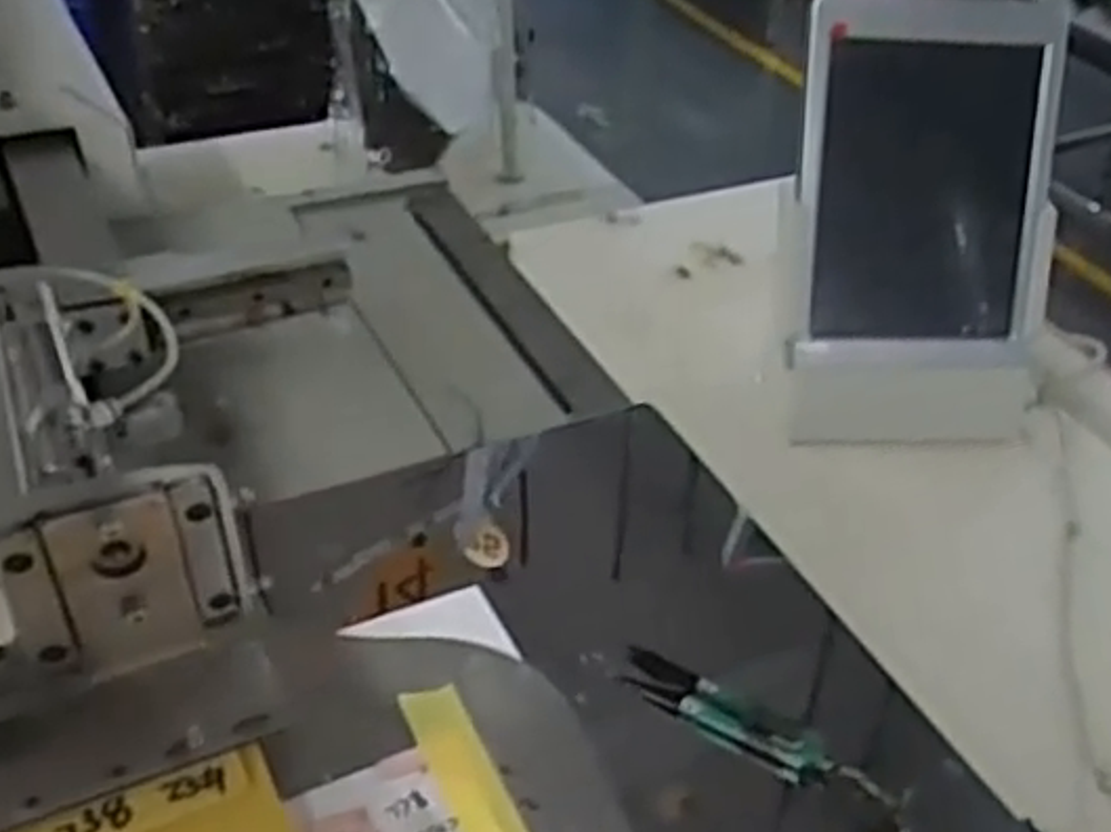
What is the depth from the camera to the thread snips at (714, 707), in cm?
54.0
